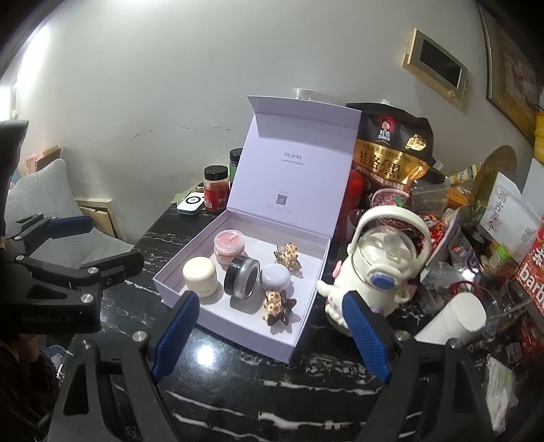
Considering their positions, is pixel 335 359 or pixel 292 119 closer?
pixel 335 359

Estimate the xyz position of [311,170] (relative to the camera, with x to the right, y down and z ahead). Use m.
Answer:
(0.078, -0.123, 0.377)

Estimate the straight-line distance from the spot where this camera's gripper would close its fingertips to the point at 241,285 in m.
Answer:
0.167

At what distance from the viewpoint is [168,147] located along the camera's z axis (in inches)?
22.64

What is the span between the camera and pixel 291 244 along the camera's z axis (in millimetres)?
374

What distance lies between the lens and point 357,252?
229 millimetres

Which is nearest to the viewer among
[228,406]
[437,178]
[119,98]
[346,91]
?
[228,406]

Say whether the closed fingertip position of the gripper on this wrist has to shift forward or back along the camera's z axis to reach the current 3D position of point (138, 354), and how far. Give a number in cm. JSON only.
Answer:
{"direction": "back", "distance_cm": 7.1}

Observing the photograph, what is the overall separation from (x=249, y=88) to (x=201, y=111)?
0.155m

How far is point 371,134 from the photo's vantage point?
1.164ft

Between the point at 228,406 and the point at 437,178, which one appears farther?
the point at 437,178

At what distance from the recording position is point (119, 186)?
681 mm

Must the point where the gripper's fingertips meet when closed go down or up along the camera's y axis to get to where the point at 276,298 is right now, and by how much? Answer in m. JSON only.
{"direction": "down", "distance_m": 0.053}

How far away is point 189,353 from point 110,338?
0.142 meters

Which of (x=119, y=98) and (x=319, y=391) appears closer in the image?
(x=319, y=391)

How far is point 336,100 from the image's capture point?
43.9cm

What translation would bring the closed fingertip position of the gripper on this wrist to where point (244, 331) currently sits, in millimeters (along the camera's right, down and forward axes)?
(-33, 81, 106)

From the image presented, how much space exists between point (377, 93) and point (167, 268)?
624 mm

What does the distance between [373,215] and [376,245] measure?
0.037m

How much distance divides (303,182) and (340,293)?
22.5cm

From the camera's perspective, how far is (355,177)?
0.379 m

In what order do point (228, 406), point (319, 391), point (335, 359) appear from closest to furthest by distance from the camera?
point (228, 406)
point (319, 391)
point (335, 359)

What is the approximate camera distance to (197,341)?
10.26 inches

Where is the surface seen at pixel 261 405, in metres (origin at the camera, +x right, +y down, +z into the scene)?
(-0.011, 0.212, 0.197)

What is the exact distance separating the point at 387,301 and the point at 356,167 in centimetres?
32.7

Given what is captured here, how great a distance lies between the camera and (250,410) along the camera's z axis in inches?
7.47

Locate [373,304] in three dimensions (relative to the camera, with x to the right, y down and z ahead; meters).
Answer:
(0.120, 0.081, 0.214)
